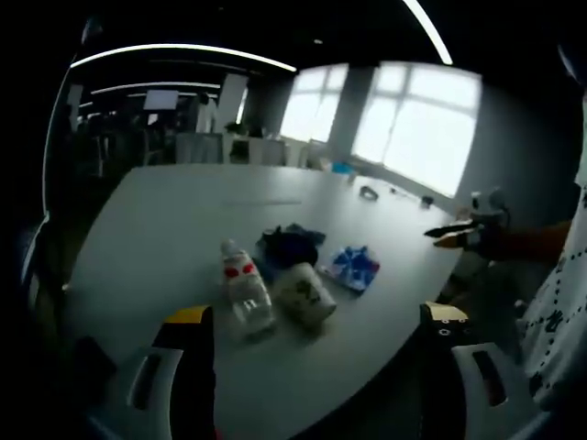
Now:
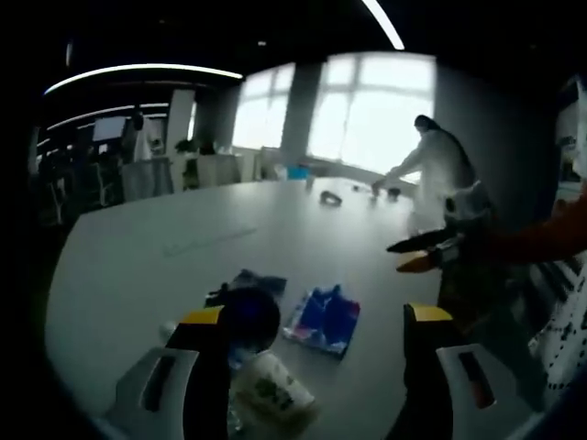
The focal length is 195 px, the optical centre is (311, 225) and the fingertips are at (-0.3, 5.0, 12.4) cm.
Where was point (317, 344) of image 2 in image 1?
[343, 281]
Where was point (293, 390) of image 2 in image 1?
[322, 292]
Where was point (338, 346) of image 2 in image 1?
[359, 286]
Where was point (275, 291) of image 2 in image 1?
[316, 241]
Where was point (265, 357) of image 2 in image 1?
[307, 267]
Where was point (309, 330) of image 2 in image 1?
[339, 269]
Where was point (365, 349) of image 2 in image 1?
[379, 295]
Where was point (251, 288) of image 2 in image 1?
[299, 234]
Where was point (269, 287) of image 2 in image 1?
[311, 237]
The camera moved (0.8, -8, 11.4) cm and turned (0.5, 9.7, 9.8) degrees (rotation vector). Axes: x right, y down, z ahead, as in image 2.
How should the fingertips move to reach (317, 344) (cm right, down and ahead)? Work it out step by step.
In image 1: (343, 281)
Lens distortion: too large to triangulate
Estimated depth ≈ 26.0 cm
Right of the camera ≈ 1.0 cm
Down from the camera ≈ 18.3 cm
From the fingertips = (right, down, depth) − fingertips = (1.0, 18.3, 26.0) − (-0.3, 5.0, 12.4) = (1.3, 13.3, 13.6) cm
Between the fingers? no
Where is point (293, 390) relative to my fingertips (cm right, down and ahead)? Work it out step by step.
In image 1: (322, 292)
Lens distortion: too large to triangulate
Estimated depth ≈ 15.2 cm
Right of the camera ≈ -2.0 cm
Down from the camera ≈ 17.7 cm
From the fingertips = (right, down, depth) − fingertips = (-2.0, 17.7, 15.2) − (-0.3, 5.0, 12.4) = (-1.7, 12.7, 2.8) cm
Between the fingers? no
